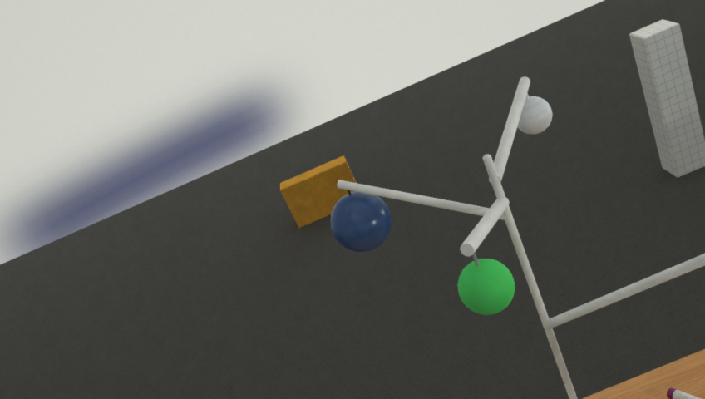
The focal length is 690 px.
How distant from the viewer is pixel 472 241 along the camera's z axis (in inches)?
23.21

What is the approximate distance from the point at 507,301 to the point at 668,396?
1.686ft

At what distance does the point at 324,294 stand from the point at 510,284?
239.8 cm

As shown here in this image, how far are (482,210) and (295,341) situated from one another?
2.148 meters

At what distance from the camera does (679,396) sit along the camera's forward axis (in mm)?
950

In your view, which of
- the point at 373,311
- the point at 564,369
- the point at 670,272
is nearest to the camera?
the point at 670,272

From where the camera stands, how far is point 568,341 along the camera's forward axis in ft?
6.949

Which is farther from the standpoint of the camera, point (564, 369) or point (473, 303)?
point (564, 369)

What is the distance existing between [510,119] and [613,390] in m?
0.525

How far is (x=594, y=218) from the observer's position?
2.645m

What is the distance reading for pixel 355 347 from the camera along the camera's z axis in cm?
253.0

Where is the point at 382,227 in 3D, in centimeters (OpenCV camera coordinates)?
(3.1, 3.0, 73.6)

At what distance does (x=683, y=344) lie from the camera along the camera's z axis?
192.4cm

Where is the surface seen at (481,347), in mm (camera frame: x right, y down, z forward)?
(421, 481, 2255)

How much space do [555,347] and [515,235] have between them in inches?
5.76

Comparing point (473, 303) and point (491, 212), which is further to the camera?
point (491, 212)

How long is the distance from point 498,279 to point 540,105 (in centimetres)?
26.1

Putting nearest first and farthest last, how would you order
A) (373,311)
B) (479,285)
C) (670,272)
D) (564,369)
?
(479,285) < (670,272) < (564,369) < (373,311)

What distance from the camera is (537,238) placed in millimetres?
2683

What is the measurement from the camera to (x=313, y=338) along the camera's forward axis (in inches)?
106.04

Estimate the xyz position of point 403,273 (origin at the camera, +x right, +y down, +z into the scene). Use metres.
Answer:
(0.211, 0.303, 2.854)

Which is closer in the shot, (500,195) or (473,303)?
(473,303)

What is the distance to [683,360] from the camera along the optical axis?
102.1 centimetres
